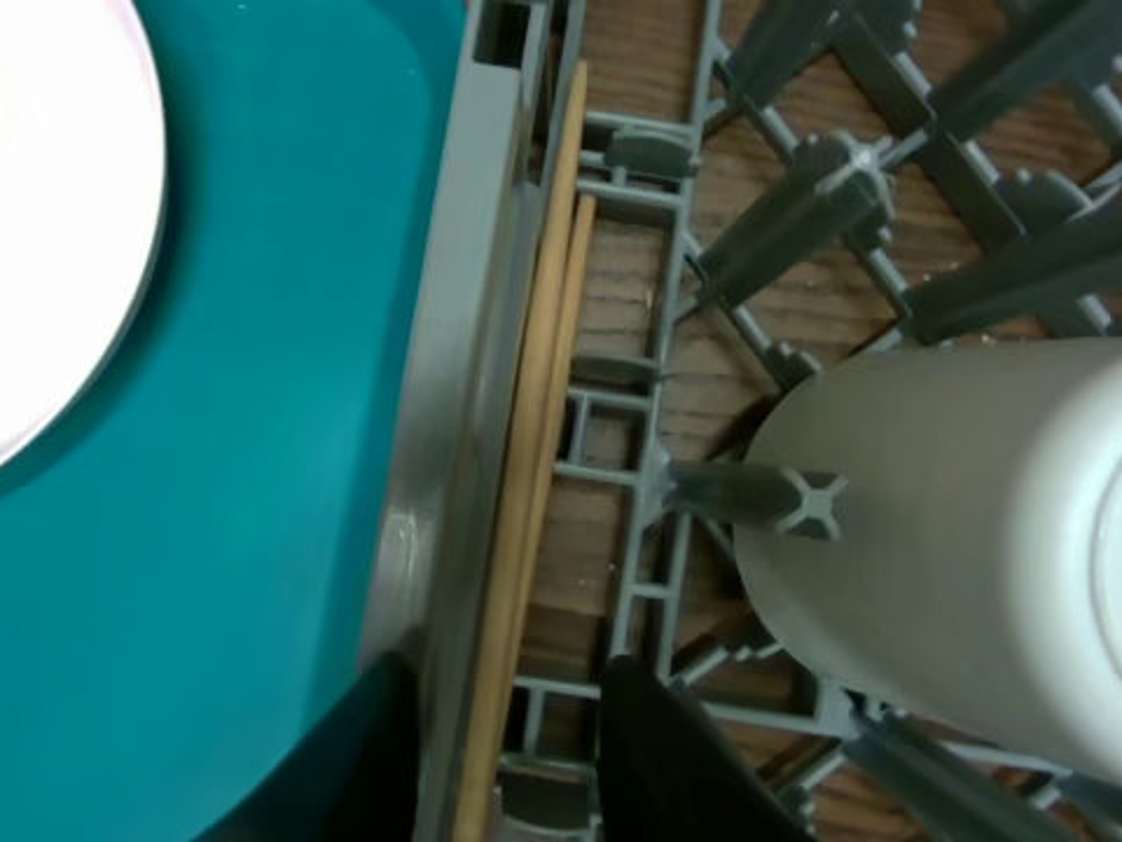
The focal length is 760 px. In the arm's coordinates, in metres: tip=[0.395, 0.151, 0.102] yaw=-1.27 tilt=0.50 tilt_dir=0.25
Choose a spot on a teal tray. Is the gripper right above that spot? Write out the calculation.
Teal tray: at (57, 656)
Spot straight below the gripper: (497, 578)
Error right in the image ≈ -0.114 m
Error up in the image ≈ -0.021 m
Image right, in the arm's axes = (cos(yaw), sin(yaw)) = (cos(-1.27), sin(-1.27)) = (0.296, -0.955)
Image up, in the arm's axes = (-sin(yaw), cos(yaw)) = (0.955, 0.296)
Move = error right × image right + error up × image up = -0.114 × (0.296, -0.955) + (-0.021) × (0.955, 0.296) = (-0.054, 0.103) m
Target = tip + move = (0.395, 0.151) + (-0.054, 0.103) = (0.341, 0.254) m
Distance to move = √((-0.054)² + 0.103²) = 0.116 m
Lined up (within 0.02 m)? 0.116 ≥ 0.02, so no
